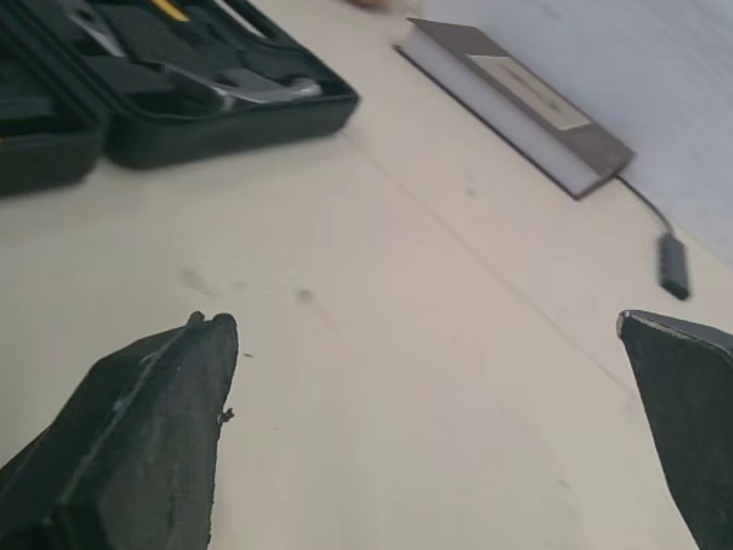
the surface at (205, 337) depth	9 cm
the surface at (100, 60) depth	28 cm
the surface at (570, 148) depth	54 cm
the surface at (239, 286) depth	25 cm
